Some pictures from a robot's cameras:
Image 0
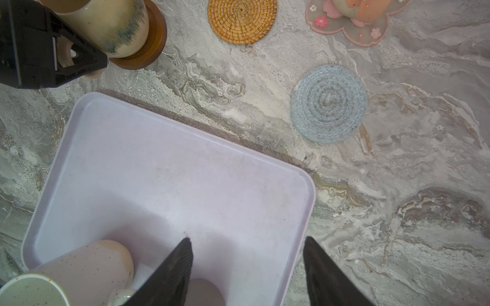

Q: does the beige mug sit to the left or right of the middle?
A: Left
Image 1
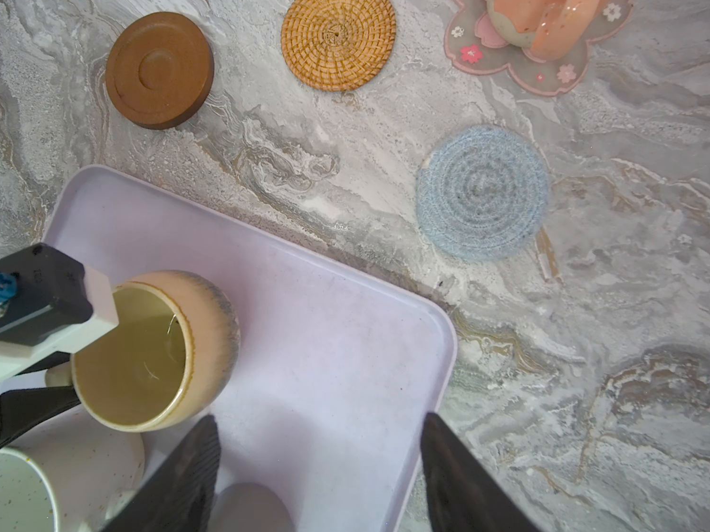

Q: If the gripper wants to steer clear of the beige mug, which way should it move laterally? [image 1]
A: Left
